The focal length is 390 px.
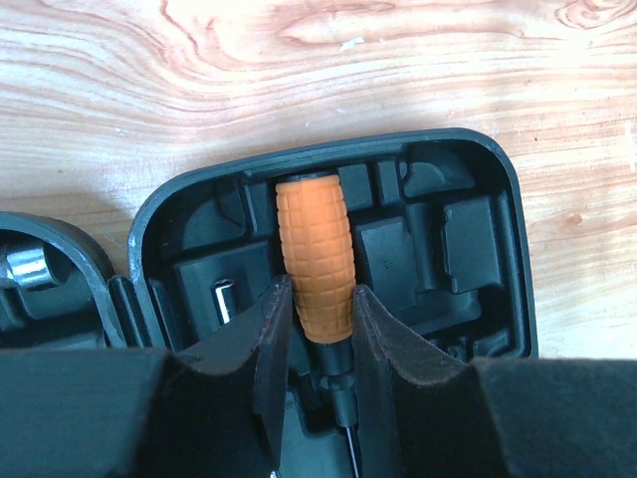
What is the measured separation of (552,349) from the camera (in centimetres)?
21.2

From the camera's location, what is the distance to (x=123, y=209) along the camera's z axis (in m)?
0.147

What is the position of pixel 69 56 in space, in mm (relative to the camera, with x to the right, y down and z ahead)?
(-89, -65, 134)

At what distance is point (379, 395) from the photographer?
2.71 inches

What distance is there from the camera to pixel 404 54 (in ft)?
0.531

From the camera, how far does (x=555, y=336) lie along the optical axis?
0.211 meters

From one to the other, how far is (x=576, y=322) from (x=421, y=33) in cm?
17.3

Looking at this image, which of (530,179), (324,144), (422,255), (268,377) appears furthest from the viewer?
(530,179)

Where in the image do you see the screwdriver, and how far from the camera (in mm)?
[316, 260], 135 mm

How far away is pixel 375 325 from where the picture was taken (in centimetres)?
9.9

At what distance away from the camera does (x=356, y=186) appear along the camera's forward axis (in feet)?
0.487

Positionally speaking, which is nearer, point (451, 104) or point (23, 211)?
point (23, 211)

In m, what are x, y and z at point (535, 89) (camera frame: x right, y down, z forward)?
(0.099, -0.072, 0.180)

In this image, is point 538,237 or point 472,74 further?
point 538,237

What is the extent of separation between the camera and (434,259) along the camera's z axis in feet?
0.522

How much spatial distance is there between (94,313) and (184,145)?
0.070 meters

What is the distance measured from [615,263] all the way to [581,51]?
0.113 metres

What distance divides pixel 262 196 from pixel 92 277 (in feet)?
0.198
